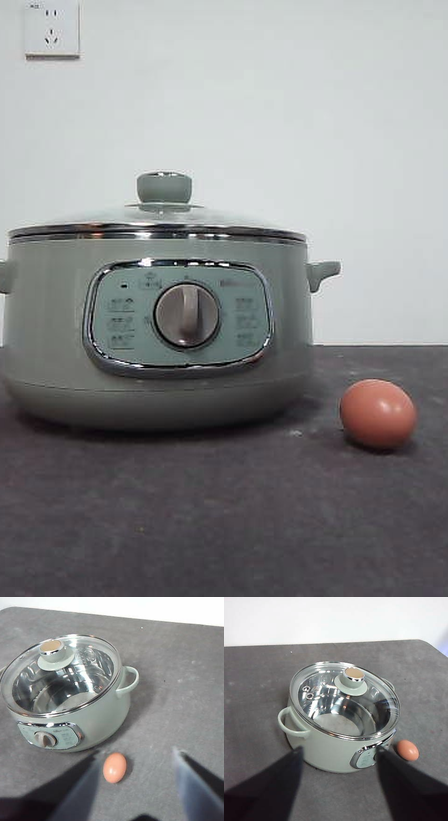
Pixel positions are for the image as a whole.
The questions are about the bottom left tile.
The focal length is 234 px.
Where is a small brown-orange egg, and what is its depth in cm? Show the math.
Pixel: (115, 767)
Opposite edges: (115, 752), (115, 783)
Apparent span = 783 − 752 = 31 px
Physical span ≈ 5.5 cm
Distance from the camera = focal length × physical span / apparent span = 234 × 5.5 / 31 = 41.5 cm
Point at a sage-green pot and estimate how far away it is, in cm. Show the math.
Pixel: (98, 719)
Opposite edges: (16, 721), (121, 664)
Apparent span = √((121 − 16)² + (721 − 664)²) = 119 px
Physical span ≈ 21.6 cm
Distance from the camera = focal length × physical span / apparent span = 234 × 21.6 / 119 = 42.5 cm
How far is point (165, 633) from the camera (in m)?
0.746
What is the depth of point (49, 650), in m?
0.415
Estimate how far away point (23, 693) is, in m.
0.482
